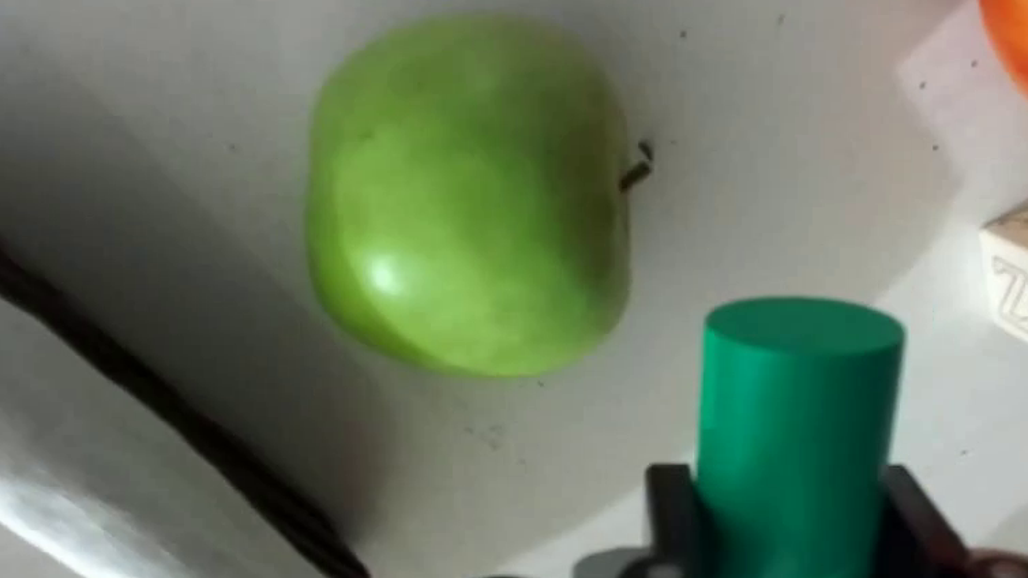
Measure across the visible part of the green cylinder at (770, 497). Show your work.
Actual size ≈ 2.8 cm
Opposite edges: (696, 489), (878, 510)
Apparent size = sqrt((878 - 696)^2 + (510 - 489)^2) = 183 px
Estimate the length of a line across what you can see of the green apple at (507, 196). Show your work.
Actual size ≈ 6.7 cm
Opposite edges: (307, 184), (628, 204)
Apparent size = sqrt((628 - 307)^2 + (204 - 184)^2) = 322 px
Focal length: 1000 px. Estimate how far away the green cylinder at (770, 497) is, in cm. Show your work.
Distance from the camera = focal length * actual size / apparent size = 1000 * 2.8 / 183 = 15.3 cm
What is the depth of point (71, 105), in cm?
21.3
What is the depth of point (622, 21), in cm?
22.9
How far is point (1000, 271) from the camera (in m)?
0.269
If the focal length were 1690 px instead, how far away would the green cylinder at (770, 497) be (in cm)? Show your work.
Distance from the camera = focal length * actual size / apparent size = 1690 * 2.8 / 183 = 25.9 cm
